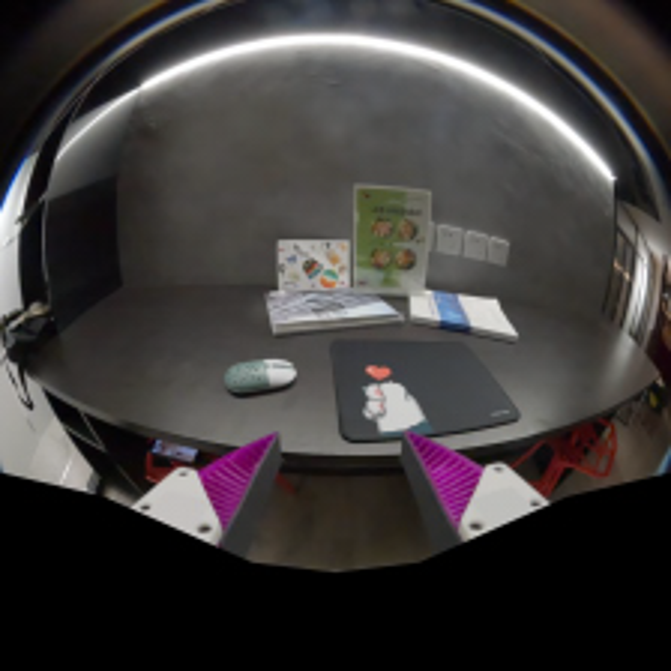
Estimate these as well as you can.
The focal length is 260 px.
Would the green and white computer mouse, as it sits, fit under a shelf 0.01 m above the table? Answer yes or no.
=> No
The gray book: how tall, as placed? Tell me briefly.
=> Its top is 0.026 m up.
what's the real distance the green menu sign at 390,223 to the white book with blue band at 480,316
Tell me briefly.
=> Just about 0.349 m.
